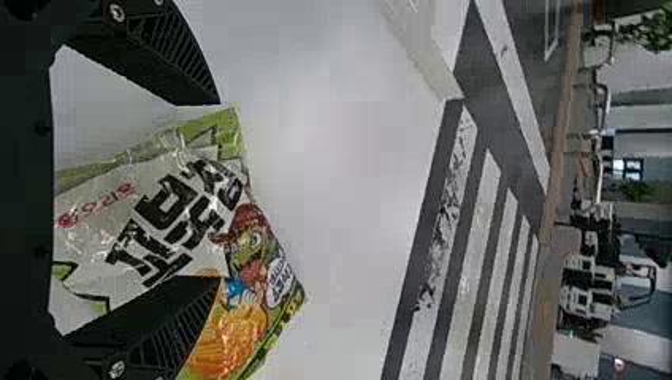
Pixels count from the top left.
(1) How much is the distance from the surface at 301,178 to the surface at 368,37? Tell me briefly.
Solution: Straight line: 0.8 feet.
(2) Which object has the greater depth, the surface at 431,341 or the surface at 289,160? Tell me briefly.
Solution: The surface at 431,341 is farther.
(3) Can you tell how far the surface at 439,355 is from the camera? Tell me briefly.
Solution: The depth is 8.9 feet.
(4) What depth would a depth sensor at the camera report for the surface at 301,178? Tell me briefly.
Solution: 1.3 feet or so.
